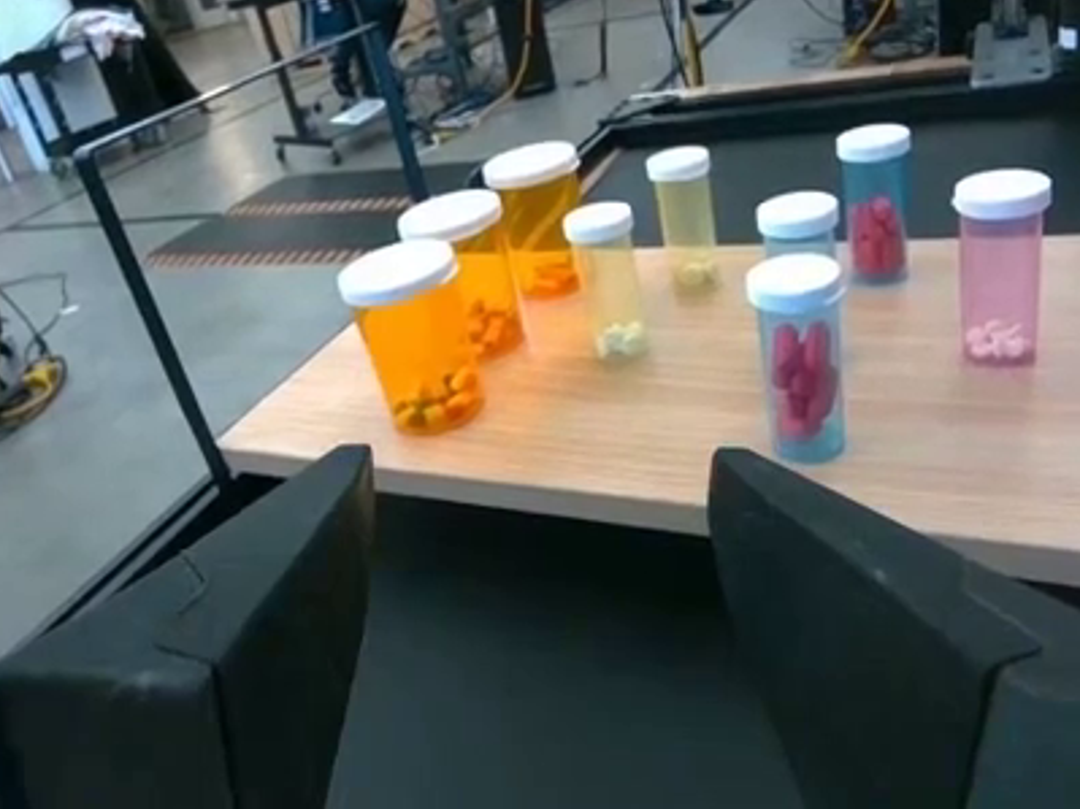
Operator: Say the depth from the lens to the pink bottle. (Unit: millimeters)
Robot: 267
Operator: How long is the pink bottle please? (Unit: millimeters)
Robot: 65
